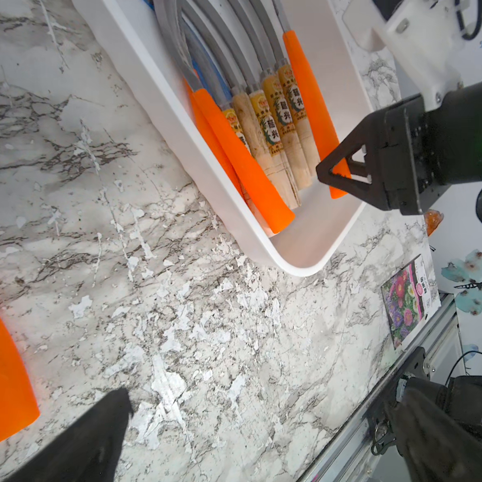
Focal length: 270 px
From the viewpoint of someone looking back toward the camera, is the white storage box seen at (123, 22) on their left or right?
Right.
If the white storage box seen at (123, 22) were slid sideways to the nearer side edge of the photo, which edge would it reach, left or right?
Left.
